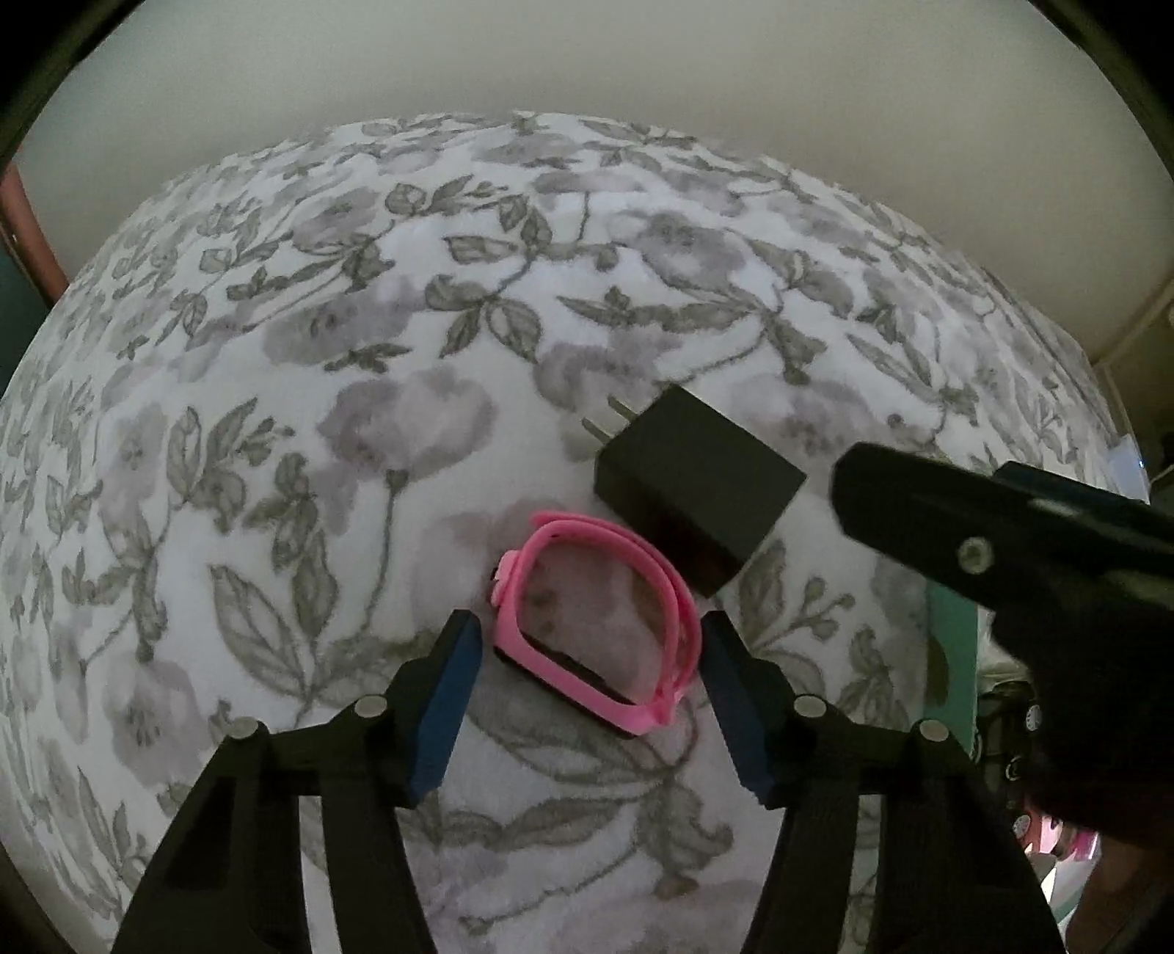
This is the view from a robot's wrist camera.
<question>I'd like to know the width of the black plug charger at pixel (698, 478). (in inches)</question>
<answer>Approx. 2.0 inches.</answer>
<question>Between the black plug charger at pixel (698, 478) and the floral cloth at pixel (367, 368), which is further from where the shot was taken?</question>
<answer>The floral cloth.</answer>
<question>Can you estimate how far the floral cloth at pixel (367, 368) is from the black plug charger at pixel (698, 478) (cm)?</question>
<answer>Approx. 13.3 centimeters.</answer>
